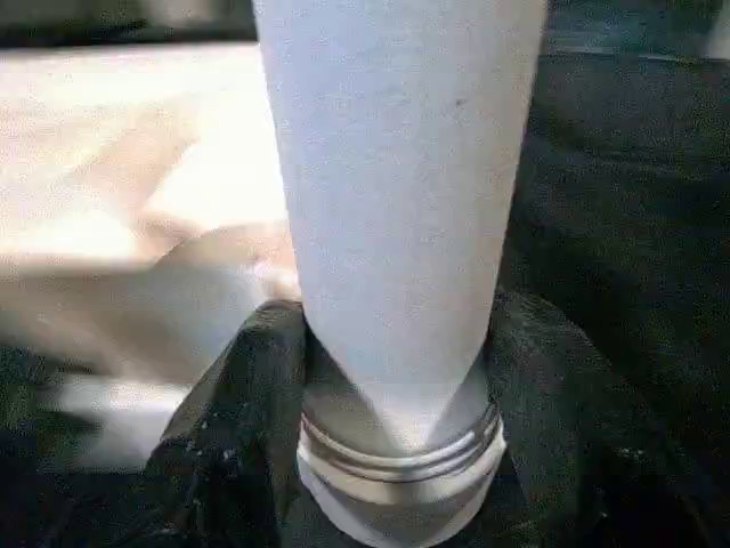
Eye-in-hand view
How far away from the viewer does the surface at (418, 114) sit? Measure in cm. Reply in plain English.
Roughly 6.0 cm.
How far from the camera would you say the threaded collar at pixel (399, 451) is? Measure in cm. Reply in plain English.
9.7 cm, roughly.
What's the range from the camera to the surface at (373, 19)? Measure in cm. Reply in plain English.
Looks like 5.5 cm.
